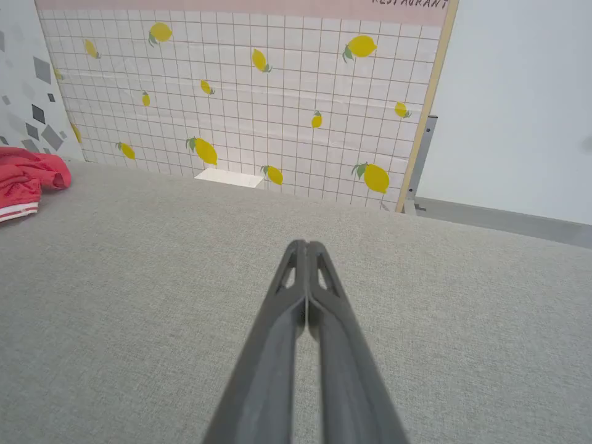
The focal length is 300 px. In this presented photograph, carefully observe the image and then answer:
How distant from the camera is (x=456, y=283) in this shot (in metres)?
0.33

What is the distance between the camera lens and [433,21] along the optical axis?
2.298ft

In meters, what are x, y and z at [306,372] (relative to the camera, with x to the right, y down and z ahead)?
(0.008, 0.113, 0.228)

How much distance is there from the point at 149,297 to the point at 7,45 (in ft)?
4.42

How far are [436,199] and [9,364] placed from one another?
3.840ft

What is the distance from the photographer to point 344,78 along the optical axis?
0.81 meters

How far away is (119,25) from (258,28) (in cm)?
44.5

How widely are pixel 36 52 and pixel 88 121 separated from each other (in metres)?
0.27

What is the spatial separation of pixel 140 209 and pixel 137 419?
0.28 m

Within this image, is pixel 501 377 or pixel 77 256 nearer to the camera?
pixel 501 377

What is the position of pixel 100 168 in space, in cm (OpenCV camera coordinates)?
(-35.3, -9.6, 54.1)

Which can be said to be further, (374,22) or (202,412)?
(374,22)

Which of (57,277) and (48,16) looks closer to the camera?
(57,277)

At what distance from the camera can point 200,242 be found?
1.166ft

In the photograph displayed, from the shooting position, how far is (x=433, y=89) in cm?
77.0

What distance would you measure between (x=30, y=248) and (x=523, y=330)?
1.710 feet

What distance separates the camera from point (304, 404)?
0.21 m

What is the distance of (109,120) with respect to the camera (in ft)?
3.55

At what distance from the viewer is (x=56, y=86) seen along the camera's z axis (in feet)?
3.48

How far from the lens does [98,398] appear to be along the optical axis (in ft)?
0.70

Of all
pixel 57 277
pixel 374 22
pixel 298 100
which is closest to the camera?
pixel 57 277

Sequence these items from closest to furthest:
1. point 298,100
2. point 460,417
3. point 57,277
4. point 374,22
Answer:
1. point 460,417
2. point 57,277
3. point 374,22
4. point 298,100

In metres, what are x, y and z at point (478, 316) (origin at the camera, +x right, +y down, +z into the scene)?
(0.173, 0.090, 0.286)
